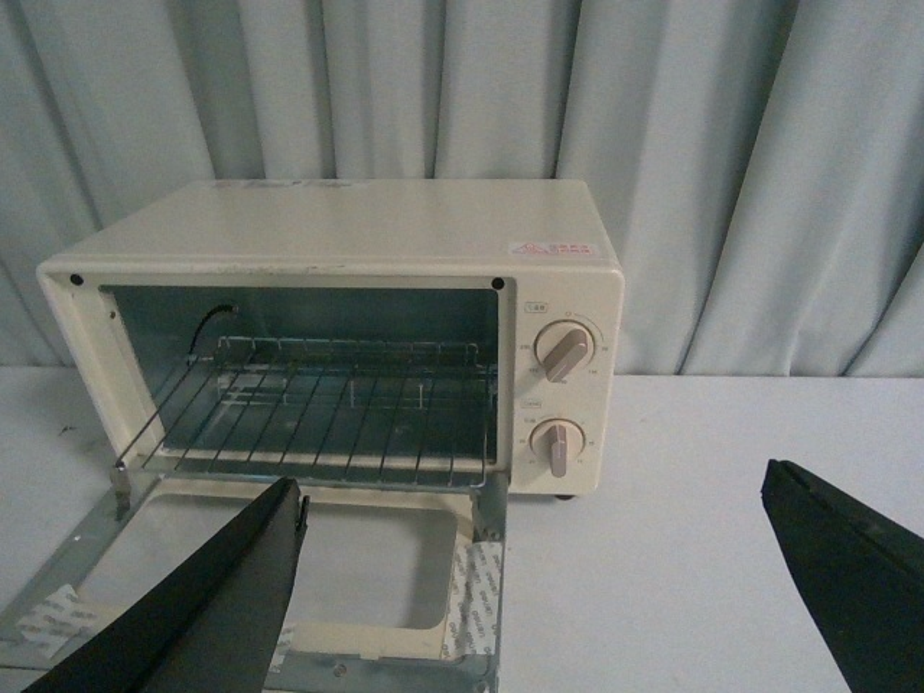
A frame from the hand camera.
To be in line with the rack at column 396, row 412, the fingertips should slide 6.4 centimeters left.
Only counting the approach direction, the rack is forward of the fingertip plane by 31.5 centimeters.
